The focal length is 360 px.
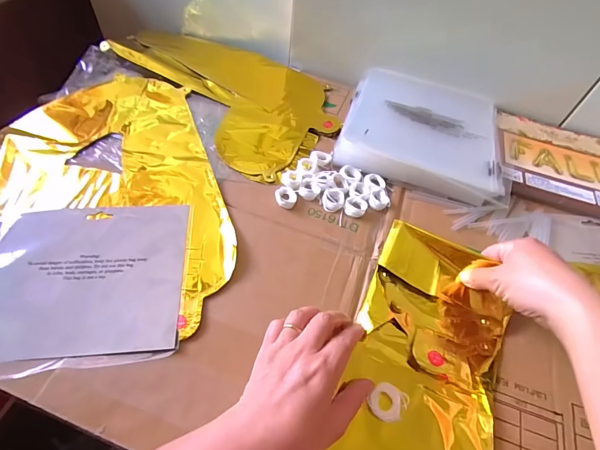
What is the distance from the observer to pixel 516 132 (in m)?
0.543

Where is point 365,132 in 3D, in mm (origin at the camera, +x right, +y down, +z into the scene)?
(91, -128, 492)

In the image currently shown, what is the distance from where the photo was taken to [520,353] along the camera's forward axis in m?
0.356

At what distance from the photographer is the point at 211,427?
26.1 centimetres

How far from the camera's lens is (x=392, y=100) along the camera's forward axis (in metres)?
0.558

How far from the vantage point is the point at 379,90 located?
568mm

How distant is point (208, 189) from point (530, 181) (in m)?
0.429

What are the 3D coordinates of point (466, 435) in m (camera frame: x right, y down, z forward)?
(0.144, 0.182, 0.308)

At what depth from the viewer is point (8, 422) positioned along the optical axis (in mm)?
671

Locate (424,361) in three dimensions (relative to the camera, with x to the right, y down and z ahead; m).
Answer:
(0.117, 0.129, 0.336)

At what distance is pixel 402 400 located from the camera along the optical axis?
0.319 m

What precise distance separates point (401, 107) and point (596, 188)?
11.44 inches

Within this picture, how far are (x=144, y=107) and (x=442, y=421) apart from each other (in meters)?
0.544

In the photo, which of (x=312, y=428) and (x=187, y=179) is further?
(x=187, y=179)

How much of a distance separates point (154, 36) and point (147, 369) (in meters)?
0.626

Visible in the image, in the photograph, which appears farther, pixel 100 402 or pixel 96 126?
pixel 96 126

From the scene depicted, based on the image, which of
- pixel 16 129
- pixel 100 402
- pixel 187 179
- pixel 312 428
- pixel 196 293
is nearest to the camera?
pixel 312 428

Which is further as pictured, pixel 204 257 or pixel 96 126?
pixel 96 126

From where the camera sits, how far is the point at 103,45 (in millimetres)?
580

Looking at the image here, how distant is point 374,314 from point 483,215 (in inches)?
8.49

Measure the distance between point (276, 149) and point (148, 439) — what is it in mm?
359

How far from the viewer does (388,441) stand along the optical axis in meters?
0.302

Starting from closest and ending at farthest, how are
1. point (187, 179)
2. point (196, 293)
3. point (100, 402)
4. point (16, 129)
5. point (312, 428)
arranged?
point (312, 428)
point (100, 402)
point (196, 293)
point (187, 179)
point (16, 129)
